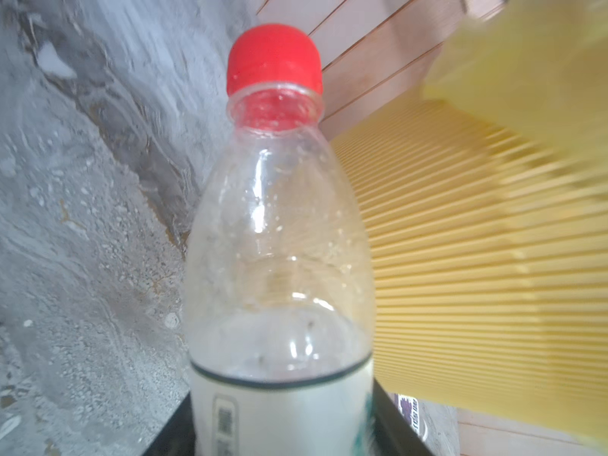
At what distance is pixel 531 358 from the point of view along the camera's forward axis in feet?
0.417

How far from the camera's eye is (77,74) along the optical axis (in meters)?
0.168

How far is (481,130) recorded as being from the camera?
0.123 m

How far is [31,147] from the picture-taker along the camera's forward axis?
0.459 feet

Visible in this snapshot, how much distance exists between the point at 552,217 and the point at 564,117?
0.105 feet

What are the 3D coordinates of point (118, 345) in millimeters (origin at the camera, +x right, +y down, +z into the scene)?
(-117, 70, 151)

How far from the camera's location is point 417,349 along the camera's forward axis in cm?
16.0

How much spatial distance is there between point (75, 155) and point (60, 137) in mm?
12

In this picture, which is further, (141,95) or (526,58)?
(141,95)

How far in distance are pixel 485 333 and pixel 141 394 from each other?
0.658 ft

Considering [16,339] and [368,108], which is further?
[368,108]

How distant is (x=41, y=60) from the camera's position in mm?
154

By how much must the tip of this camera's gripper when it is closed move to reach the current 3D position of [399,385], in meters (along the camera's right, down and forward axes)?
(0.084, 0.066, 0.118)

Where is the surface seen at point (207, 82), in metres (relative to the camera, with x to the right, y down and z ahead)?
(-0.103, -0.143, 0.266)

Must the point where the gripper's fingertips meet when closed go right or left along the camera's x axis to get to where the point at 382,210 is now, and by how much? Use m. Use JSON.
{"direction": "right", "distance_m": 0.051}

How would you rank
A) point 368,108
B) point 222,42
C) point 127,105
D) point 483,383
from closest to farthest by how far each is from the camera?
point 483,383
point 127,105
point 222,42
point 368,108

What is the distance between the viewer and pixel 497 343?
13.0 cm

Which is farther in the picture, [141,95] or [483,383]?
[141,95]

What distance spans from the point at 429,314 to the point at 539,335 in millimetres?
42

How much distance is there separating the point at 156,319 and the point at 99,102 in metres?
0.151

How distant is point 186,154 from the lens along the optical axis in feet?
0.736

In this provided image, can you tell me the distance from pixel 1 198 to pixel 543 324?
0.877 feet

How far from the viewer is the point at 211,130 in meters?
0.255

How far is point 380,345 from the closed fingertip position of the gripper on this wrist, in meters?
0.103

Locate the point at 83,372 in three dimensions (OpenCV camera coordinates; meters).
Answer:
(-0.127, 0.078, 0.135)

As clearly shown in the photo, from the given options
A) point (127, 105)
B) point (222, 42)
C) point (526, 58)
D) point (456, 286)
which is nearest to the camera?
point (526, 58)

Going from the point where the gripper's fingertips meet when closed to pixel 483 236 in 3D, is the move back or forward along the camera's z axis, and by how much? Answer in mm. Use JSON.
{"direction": "forward", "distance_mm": 22}
